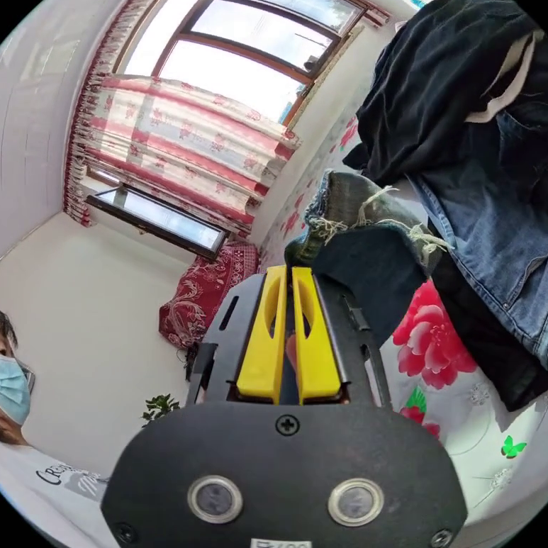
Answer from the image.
Q: Range to pixel column 135, row 159? No need to be exact. Tell me briefly.
A: Maybe 1.8 m.
Q: Estimate the camera's range to pixel column 151, row 404. No need to be exact. Tell me briefly.
A: Looks like 1.0 m.
Q: Tell me: pixel column 119, row 180 or pixel column 333, row 159, which is nearer the camera? Tell me briefly.
A: Closer: pixel column 333, row 159
Q: Guess how far pixel column 145, row 186 is from the lens. No need to be exact. Tell me briefly.
A: Roughly 2.0 m from the viewpoint.
Q: Verify: pixel column 134, row 236 has smaller depth from the camera than pixel column 319, row 115. Reply YES or NO.
A: NO
Q: Using depth, how far is pixel column 135, row 159 from pixel column 151, row 404? No need to be exact. Tell me briefly.
A: About 2.5 m, straight-line.
Q: Give the 3D distance separating pixel column 319, row 115 and pixel column 119, row 180. No need to be exact. Answer in a sentence.
A: The distance is about 2.6 m.
